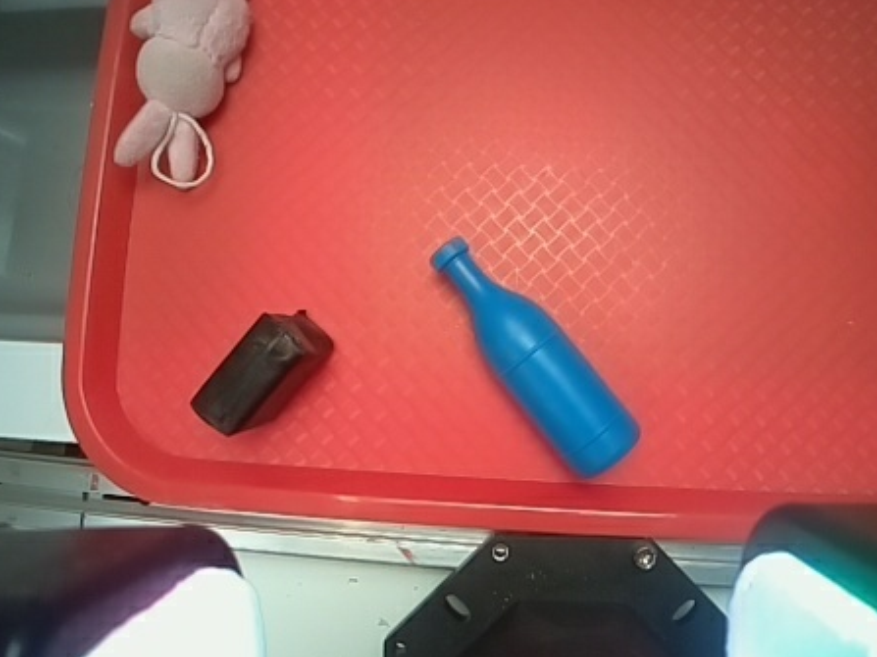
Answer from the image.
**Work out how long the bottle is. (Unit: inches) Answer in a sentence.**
The overall length of the bottle works out to 5 in.

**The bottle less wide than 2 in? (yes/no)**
Yes.

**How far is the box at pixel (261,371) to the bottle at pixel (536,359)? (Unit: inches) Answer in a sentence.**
The real-world distance between the box and the bottle is approximately 4 in.

